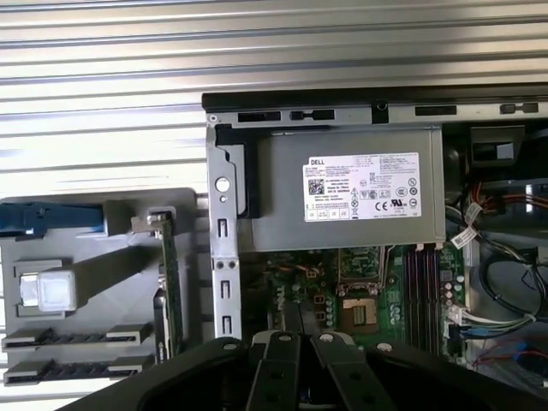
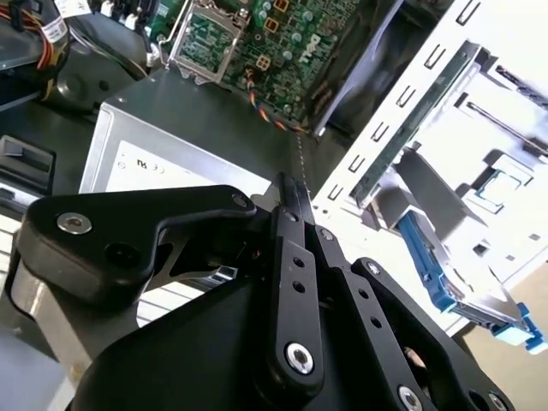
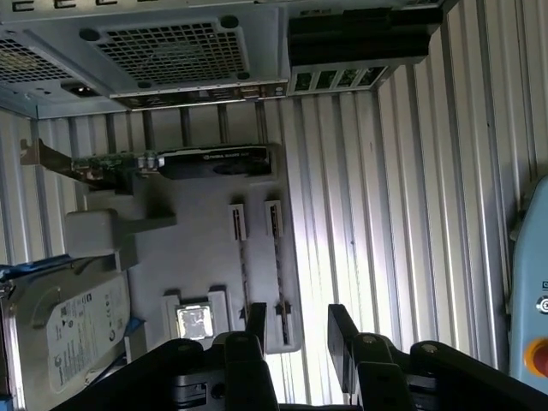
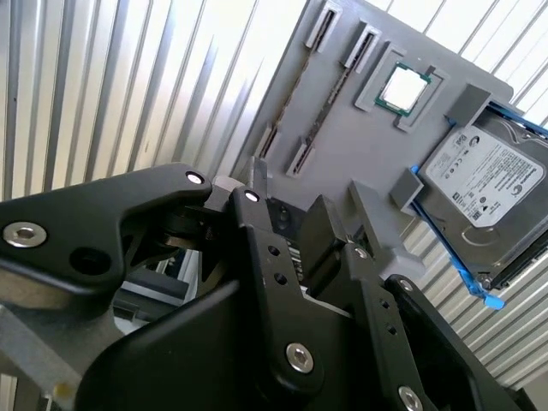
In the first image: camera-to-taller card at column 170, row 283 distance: 12.2 inches
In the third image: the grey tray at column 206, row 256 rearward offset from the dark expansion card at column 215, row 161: 2.9 inches
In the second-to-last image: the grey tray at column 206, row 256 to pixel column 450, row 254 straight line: 10.1 inches
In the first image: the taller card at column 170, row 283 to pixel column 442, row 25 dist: 15.6 inches
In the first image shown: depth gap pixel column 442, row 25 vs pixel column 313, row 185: 5.9 inches
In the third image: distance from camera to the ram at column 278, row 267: 13.7 inches
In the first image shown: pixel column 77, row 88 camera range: 14.8 inches
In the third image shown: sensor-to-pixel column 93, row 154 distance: 13.7 inches
